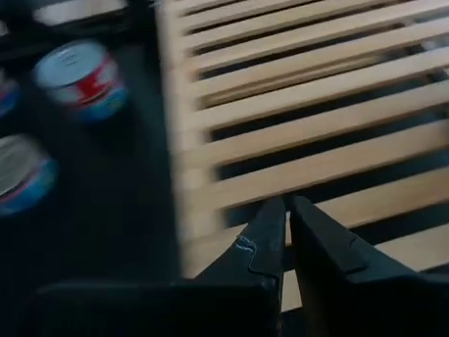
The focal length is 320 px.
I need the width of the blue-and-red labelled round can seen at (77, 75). 10.7 cm
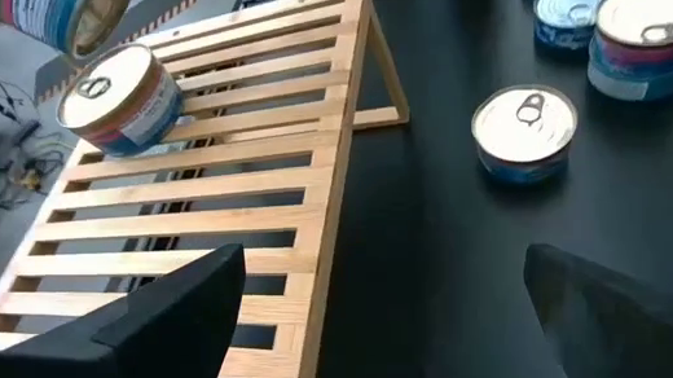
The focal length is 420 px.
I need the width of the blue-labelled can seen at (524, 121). 8.1 cm
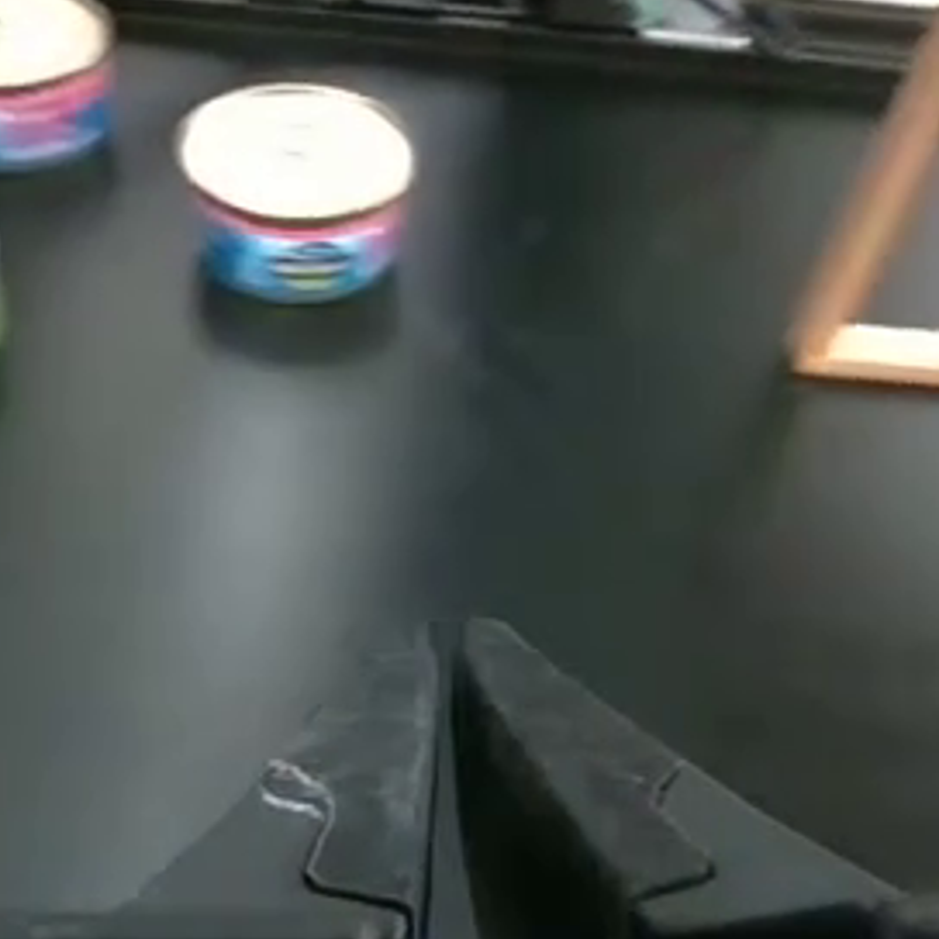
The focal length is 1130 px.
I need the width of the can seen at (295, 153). 7.4 cm
